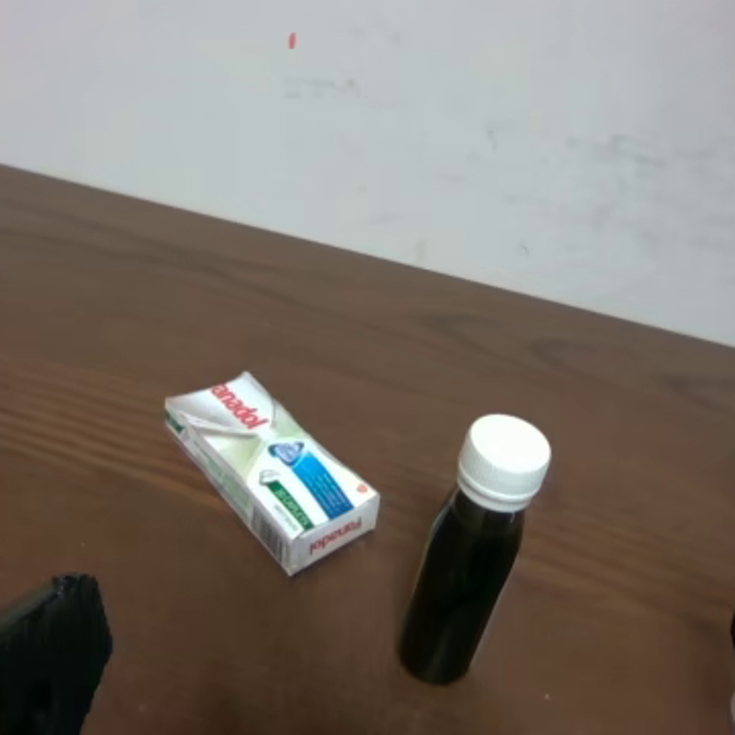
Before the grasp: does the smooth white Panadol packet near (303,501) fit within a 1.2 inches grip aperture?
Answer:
No.
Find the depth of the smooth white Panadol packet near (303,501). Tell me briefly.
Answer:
11.6 inches, roughly.
